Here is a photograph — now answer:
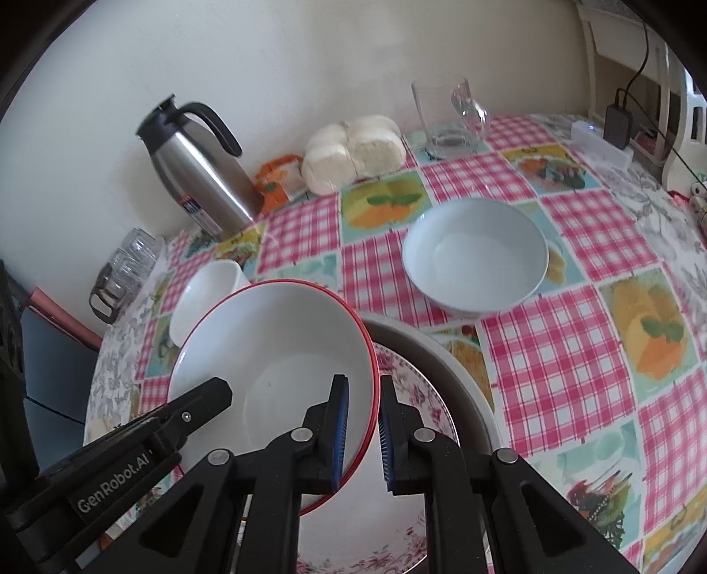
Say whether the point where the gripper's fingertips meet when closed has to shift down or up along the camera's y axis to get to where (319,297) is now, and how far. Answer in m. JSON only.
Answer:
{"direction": "up", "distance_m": 0.043}

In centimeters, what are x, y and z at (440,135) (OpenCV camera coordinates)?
(11.6, -24.7, 31.2)

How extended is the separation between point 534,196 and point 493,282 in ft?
0.524

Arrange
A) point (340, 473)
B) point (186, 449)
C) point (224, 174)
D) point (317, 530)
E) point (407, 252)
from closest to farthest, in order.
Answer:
point (340, 473)
point (186, 449)
point (317, 530)
point (407, 252)
point (224, 174)

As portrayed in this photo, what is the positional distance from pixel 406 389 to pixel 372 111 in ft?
1.598

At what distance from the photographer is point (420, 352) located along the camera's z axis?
160mm

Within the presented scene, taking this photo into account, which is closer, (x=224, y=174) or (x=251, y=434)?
(x=251, y=434)

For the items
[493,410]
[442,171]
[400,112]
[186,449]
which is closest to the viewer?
[186,449]

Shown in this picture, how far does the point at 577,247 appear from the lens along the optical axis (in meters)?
0.203

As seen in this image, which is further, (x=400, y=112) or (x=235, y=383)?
(x=400, y=112)

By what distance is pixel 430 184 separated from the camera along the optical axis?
312mm

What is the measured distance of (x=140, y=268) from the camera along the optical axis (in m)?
0.487

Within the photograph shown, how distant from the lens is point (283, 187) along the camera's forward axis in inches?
14.96

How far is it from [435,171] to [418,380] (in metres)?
0.294

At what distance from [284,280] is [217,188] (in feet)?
1.134

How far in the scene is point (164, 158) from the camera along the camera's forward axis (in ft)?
0.951

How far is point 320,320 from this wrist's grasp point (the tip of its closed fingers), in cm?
3.9

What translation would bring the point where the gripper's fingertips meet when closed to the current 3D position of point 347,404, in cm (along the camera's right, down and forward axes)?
(-0.6, 0.1, -2.4)

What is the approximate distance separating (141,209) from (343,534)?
2.612 feet

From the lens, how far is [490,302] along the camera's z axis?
18.6 centimetres

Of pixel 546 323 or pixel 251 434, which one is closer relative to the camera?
pixel 251 434

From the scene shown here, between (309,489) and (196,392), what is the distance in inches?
3.47

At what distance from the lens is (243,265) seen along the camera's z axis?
368 mm

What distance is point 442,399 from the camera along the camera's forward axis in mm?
145

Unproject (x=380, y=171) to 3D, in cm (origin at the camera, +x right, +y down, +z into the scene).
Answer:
(3.1, -19.7, 34.8)

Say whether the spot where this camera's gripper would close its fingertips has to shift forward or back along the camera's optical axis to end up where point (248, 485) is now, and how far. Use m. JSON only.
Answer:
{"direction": "back", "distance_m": 0.067}

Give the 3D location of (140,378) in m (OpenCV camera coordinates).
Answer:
(-0.377, 0.116, 0.348)
